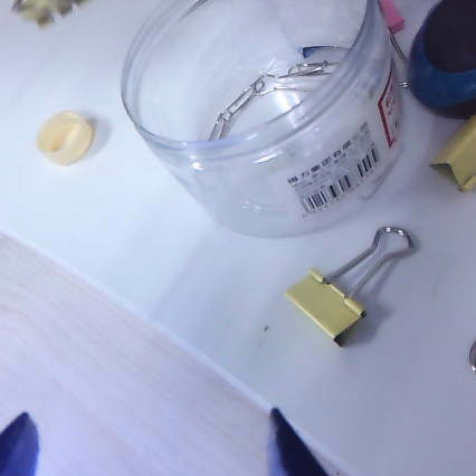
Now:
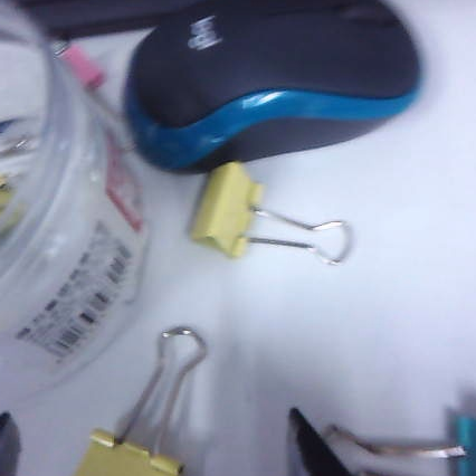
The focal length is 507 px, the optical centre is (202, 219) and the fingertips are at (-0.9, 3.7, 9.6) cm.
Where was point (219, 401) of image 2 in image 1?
[409, 287]
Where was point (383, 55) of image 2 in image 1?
out of view
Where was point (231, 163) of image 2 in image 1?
out of view
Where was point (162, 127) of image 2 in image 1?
[439, 70]
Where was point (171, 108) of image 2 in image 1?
[451, 56]
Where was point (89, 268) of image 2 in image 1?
[347, 154]
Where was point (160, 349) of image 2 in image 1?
[375, 238]
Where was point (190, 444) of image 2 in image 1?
[376, 307]
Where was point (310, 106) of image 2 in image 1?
out of view
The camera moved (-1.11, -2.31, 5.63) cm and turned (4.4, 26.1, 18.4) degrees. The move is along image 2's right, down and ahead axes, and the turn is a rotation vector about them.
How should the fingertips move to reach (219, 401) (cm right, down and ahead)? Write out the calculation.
Same point in image 1: (409, 287)
Lens distortion: small
Without the rotation = (409, 287) rotated by (-4.4, -26.1, -18.4) degrees = (188, 291)
Parallax in y = 291 - 401 = -110 px
Pixels from centre = 291 - 219 = 72 px
Depth = (focal length · move down - pixels from centre · move ahead) / parallax = (507 · (-2.31) - 72 · 5.63) / (-110) = (-1171.17 - 405.36) / (-110) = -1576.53 / (-110) = 14.3 cm
Right of the camera = (x - centre x) · depth / focal length = (219 - 202) · 14.3 / 507 = 0.5 cm
Down from the camera = (y - centre y) · depth / focal length = (401 - 219) · 14.3 / 507 = 5.1 cm
From the fingertips = (right, down, depth) - fingertips = (0.5, 5.1, 14.3) - (-0.9, 3.7, 9.6) = (1.4, 1.4, 4.7) cm
Is that point where the fingertips would close? no
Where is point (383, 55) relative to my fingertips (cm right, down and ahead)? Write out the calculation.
Same point in image 1: out of view, so can't triangulate
Depth by eye ≈ 15.5 cm
Right of the camera = (x - centre x) · depth / focal length = (383 - 202) · 15.5 / 507 = 5.5 cm
Down from the camera = (y - centre y) · depth / focal length = (55 - 219) · 15.5 / 507 = -5.0 cm
From the fingertips = (right, down, depth) - fingertips = (5.5, -5.0, 15.5) - (-0.9, 3.7, 9.6) = (6.4, -8.7, 5.9) cm
Is that point where the fingertips would close? no
